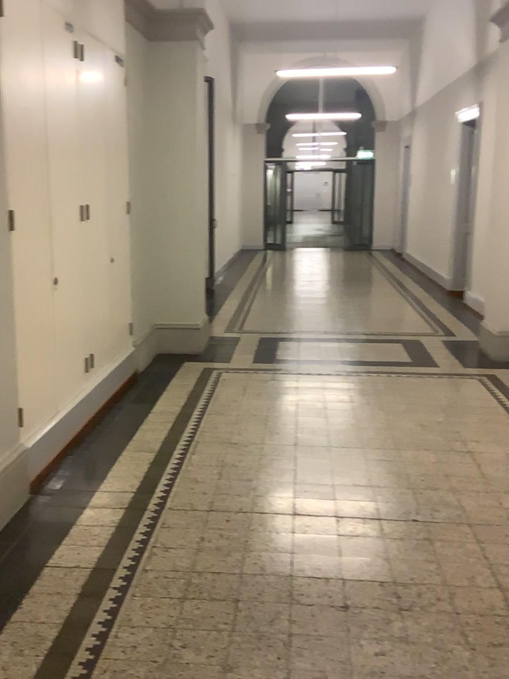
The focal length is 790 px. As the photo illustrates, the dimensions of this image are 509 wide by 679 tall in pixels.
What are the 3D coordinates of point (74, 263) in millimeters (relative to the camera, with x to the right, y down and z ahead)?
(-1086, -459, 4731)

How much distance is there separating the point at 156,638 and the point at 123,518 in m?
1.01

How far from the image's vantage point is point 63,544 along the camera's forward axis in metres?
3.41

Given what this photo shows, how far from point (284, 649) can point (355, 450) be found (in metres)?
2.03

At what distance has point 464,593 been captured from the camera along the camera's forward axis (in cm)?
309

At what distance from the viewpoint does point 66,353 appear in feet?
15.3

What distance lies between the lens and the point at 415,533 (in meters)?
3.59

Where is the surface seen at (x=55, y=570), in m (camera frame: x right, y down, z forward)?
(-0.80, 0.93, 3.19)

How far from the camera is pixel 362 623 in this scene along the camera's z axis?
2862mm

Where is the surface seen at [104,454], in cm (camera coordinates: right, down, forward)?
(-86, 66, 453)

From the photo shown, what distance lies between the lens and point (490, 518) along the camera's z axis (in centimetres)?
376

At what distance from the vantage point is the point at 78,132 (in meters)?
4.69

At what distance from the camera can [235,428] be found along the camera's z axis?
5009 mm

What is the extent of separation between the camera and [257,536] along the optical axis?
3.54 meters
